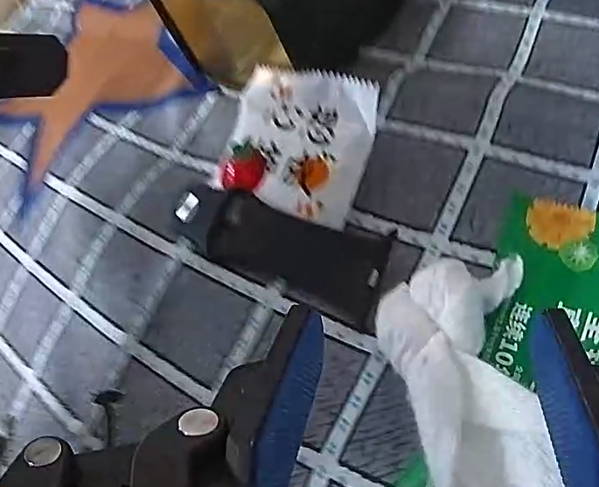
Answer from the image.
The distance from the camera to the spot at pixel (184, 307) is 7.5in.
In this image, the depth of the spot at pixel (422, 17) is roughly 8.8in.
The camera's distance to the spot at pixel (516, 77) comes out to 7.4in.
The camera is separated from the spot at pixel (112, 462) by 3.0in.
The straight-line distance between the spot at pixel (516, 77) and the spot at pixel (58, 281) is 8.3in.
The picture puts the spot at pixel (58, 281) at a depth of 8.8in.
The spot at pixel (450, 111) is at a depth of 7.5in.
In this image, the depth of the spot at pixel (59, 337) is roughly 8.2in.
